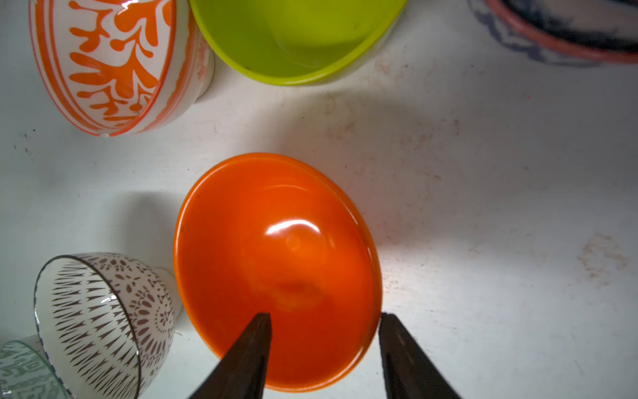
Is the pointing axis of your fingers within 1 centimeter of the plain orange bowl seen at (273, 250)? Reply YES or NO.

NO

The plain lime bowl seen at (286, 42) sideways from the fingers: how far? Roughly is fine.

Left: 2 centimeters

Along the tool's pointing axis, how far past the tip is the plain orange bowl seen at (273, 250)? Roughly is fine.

Around 6 centimeters

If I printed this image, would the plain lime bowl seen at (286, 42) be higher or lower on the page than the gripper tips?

Higher

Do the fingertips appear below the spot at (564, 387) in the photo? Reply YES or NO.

NO

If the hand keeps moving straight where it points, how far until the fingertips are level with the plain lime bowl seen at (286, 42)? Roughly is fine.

Around 10 centimeters

